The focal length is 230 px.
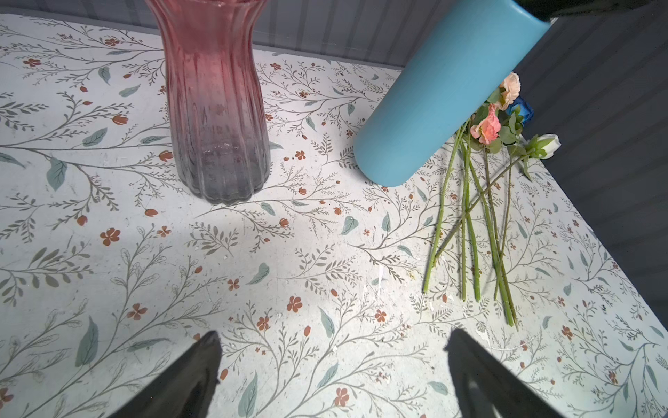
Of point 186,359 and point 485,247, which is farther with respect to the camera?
point 485,247

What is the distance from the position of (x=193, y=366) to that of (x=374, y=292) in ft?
0.787

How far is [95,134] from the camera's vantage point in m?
0.275

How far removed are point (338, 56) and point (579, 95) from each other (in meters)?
0.560

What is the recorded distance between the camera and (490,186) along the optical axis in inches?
17.56

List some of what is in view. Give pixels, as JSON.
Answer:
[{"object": "pink glass vase", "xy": [213, 108]}]

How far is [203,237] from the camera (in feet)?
0.852

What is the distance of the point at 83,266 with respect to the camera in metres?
0.217

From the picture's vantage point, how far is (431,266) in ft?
1.074

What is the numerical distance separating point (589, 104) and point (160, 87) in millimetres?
844

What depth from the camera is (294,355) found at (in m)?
0.235

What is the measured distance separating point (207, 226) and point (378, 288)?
0.706ft

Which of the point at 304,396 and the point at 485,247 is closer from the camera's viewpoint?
the point at 304,396

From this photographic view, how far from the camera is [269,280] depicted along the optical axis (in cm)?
26.0

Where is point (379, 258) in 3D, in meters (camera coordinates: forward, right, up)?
(0.314, 0.061, -0.063)

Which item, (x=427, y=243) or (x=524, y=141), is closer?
(x=427, y=243)

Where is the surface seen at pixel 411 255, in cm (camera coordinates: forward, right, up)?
(33.2, 11.0, -6.2)

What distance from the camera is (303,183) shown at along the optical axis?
33.3cm
